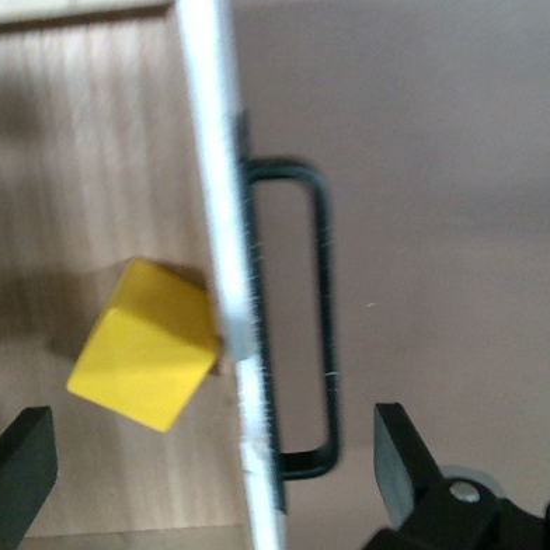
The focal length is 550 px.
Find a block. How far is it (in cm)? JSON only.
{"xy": [152, 347], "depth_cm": 21.6}
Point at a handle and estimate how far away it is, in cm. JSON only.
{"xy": [307, 465], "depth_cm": 27.2}
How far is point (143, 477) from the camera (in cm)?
31.0
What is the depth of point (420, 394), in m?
0.432
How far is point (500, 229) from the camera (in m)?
0.377
